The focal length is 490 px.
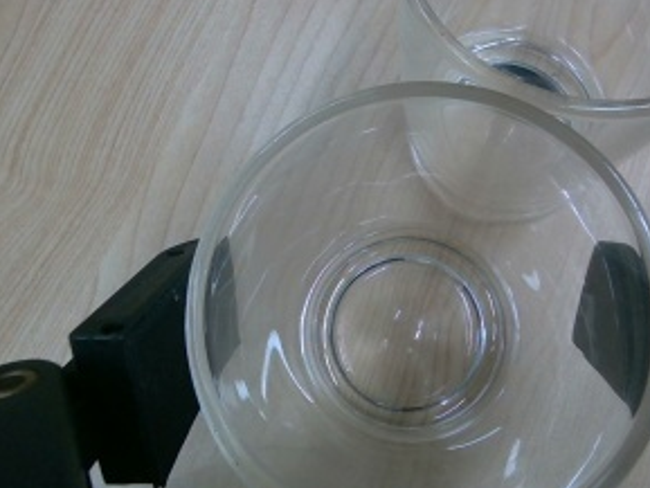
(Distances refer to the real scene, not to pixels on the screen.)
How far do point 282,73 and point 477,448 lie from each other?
0.14 m

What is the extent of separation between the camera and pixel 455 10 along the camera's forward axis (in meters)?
0.17

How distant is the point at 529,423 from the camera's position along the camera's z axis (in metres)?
0.13

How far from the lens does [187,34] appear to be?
0.615 ft

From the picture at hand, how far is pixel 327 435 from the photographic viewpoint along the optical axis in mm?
134

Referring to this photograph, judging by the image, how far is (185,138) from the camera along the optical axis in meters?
0.18

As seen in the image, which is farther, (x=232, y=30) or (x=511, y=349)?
(x=232, y=30)

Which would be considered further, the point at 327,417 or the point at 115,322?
the point at 327,417

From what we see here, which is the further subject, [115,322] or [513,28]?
[513,28]

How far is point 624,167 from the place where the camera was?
0.16 meters

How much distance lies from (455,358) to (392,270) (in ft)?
0.11

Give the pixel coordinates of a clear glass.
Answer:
(428, 309)

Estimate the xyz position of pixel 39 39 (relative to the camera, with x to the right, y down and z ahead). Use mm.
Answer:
(-108, -78, 195)

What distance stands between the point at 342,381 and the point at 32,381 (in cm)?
9.2

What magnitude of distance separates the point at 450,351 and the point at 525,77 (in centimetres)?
9.7

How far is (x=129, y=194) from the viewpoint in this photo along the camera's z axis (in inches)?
6.94

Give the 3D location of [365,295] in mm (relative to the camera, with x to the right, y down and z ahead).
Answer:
(13, 17, 155)

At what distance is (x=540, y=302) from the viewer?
0.478 feet
